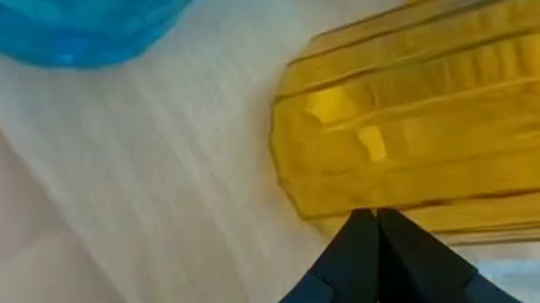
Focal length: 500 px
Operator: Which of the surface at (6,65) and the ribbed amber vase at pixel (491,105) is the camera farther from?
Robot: The surface at (6,65).
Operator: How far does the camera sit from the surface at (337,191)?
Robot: Approximately 5.3 inches.
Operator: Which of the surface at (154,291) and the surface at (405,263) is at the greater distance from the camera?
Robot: The surface at (154,291).
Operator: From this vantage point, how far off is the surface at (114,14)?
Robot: Approximately 3.7 inches.
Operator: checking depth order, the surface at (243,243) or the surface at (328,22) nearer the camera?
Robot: The surface at (243,243).
